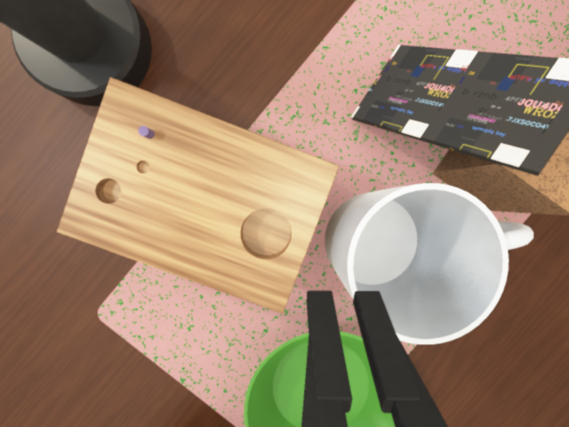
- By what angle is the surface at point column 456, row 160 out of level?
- 90 degrees
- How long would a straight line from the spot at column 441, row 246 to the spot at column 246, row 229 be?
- 0.134 meters
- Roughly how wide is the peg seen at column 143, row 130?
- 0.006 meters
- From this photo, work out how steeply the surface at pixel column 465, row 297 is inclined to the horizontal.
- 89 degrees
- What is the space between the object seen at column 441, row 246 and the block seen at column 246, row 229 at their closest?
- 0.015 meters
